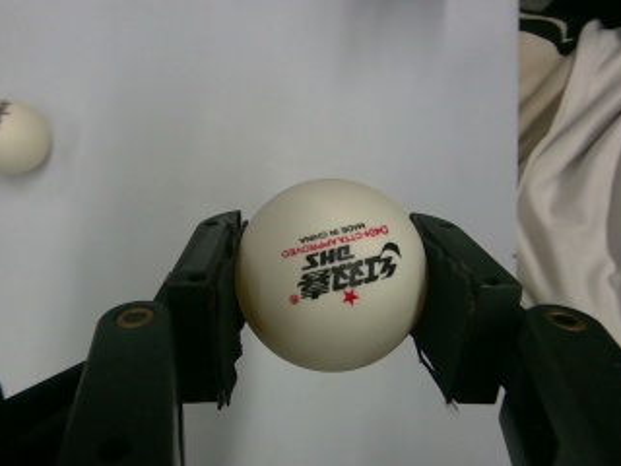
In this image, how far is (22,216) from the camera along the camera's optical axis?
236 mm

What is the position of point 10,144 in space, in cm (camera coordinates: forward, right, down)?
(21.0, -15.7, -4.6)

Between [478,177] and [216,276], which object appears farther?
[478,177]

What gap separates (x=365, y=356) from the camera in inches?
2.78

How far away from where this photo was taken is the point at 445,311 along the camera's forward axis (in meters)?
0.071

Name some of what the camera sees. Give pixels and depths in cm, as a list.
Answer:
- white ping-pong ball [330,272]: 6.5 cm

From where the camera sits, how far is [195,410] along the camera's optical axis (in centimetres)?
22.7

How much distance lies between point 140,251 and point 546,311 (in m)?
0.219

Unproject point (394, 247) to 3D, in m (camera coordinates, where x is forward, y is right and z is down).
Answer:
(0.069, 0.013, 0.002)

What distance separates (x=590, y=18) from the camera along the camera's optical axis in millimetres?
367

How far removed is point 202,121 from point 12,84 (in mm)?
120

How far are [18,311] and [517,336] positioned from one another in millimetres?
256

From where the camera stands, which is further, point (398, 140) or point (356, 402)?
point (398, 140)

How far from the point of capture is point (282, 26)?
267 millimetres

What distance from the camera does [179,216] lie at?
0.798 ft

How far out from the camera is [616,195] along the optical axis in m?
0.293

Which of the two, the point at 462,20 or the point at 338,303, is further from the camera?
the point at 462,20

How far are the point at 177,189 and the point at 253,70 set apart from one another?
0.088 metres
